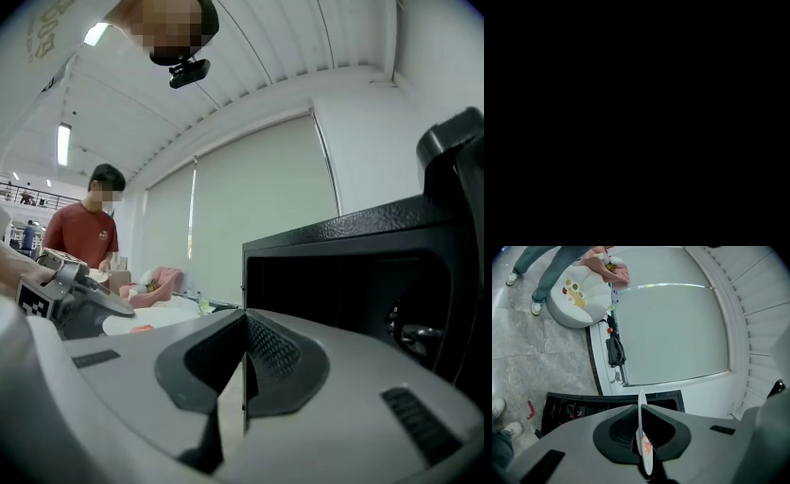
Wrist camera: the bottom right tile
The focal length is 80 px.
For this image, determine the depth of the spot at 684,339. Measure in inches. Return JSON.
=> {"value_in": 45.0}
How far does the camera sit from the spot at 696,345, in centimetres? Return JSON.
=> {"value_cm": 113.7}
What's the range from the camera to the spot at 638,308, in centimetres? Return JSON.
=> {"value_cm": 114.5}
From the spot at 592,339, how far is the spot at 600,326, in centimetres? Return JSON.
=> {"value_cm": 22.7}
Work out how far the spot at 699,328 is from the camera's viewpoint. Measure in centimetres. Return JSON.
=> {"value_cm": 108.8}
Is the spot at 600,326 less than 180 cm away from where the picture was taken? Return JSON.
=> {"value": true}
